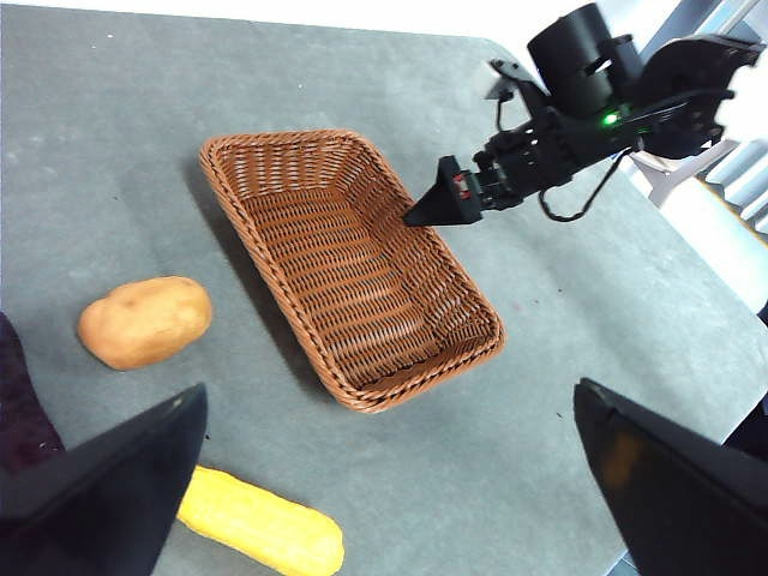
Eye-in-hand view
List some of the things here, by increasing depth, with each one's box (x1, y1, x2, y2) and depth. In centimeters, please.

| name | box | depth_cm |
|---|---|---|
| dark purple eggplant | [0, 312, 65, 474] | 33.0 |
| yellow corn cob | [178, 466, 344, 576] | 34.4 |
| brown wicker basket | [200, 130, 504, 413] | 54.4 |

